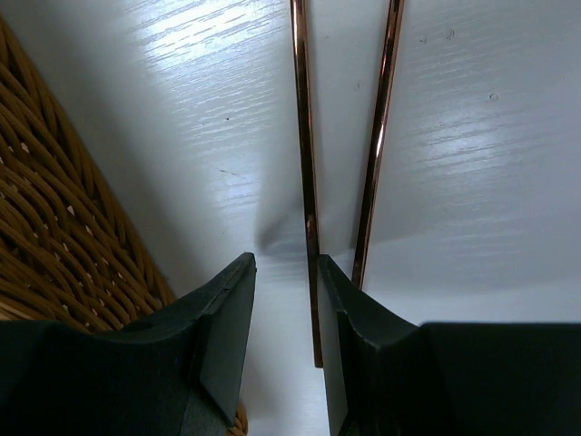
Question: Where along the depth axis is the point at (x=414, y=214), counting from the camera? Measure in mm. No need to be exact.
Answer: About 135 mm.

Question: Where along the depth axis is the point at (x=14, y=67), counting from the camera? Measure in mm. No need to be exact.
Answer: About 114 mm.

Question: Where along the depth axis is the point at (x=148, y=149), counting from the camera? Measure in mm. No need to be exact.
Answer: About 133 mm.

Question: Where along the depth axis is the point at (x=139, y=165), counting from the camera? Measure in mm. No need to be exact.
Answer: About 138 mm.

Question: Where along the depth axis is the point at (x=367, y=245), counting from the camera? Measure in mm. No need to be exact.
Answer: About 145 mm.

Question: Where along the depth axis is the point at (x=165, y=348), counting from the camera? Measure in mm. No need to be exact.
Answer: About 57 mm.

